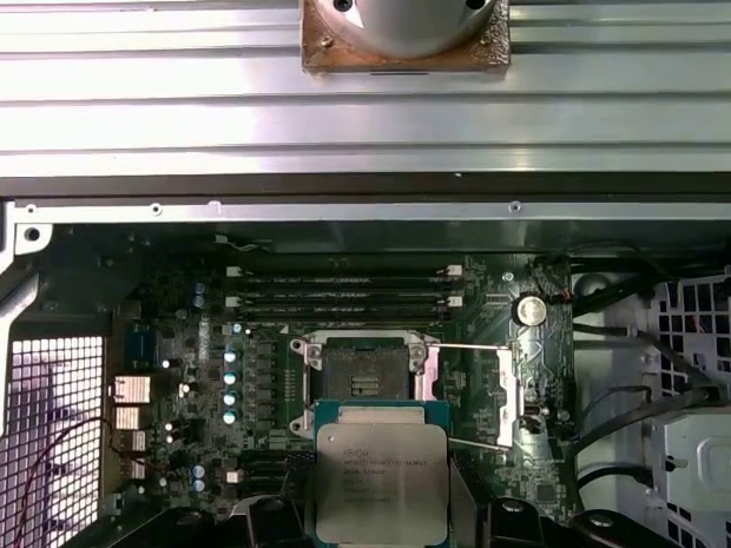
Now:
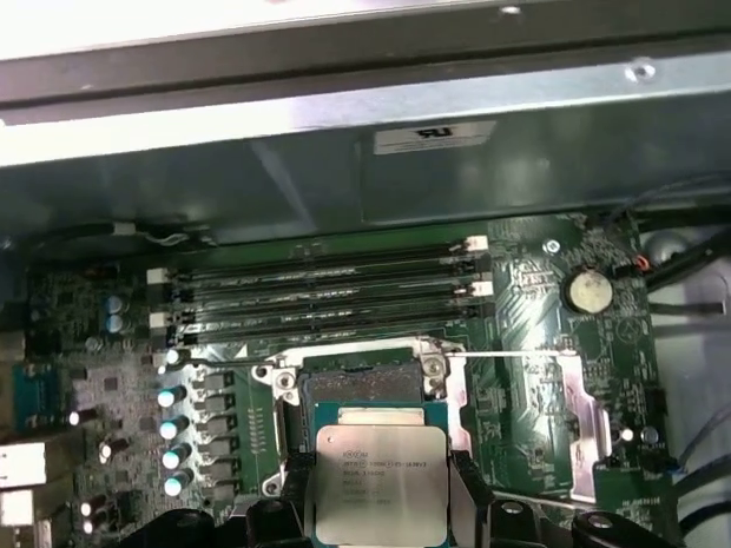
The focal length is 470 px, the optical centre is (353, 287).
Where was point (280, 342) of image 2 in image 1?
[312, 325]
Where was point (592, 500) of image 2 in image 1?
[510, 444]
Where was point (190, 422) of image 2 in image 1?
[244, 375]
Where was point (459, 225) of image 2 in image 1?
[445, 255]
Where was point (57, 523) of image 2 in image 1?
[147, 435]
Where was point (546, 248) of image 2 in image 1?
[504, 277]
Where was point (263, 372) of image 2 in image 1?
[298, 345]
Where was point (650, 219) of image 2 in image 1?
[581, 264]
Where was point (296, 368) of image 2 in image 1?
[322, 344]
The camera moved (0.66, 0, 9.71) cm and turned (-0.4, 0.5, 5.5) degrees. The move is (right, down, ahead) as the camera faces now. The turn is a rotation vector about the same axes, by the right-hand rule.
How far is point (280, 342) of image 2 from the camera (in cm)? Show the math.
In image 1: (312, 325)
Lens distortion: small
With the camera's turn undone = (312, 325) rotated by (0.4, -0.5, -5.5) degrees = (312, 326)
Parallax in x = 312 - 280 = 32 px
Pixels from centre = 312 - 353 = -41 px
Depth = (focal length * move right - pixels from centre * move ahead) / parallax = (470 * 0.66 - (-41) * 9.71) / 32 = (310.2 - (-398.11)) / 32 = 708.31 / 32 = 22.1 cm
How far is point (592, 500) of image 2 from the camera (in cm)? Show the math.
In image 1: (510, 444)
Lens distortion: small
With the camera's turn undone = (510, 444) rotated by (0.4, -0.5, -5.5) degrees = (519, 424)
Parallax in y = 424 - 500 = -76 px
Pixels from centre = 424 - 287 = 137 px
Depth = (focal length * move down - pixels from centre * move ahead) / parallax = (470 * 0 - 137 * 9.71) / (-76) = (0 - 1330.27) / (-76) = -1330.27 / (-76) = 17.5 cm
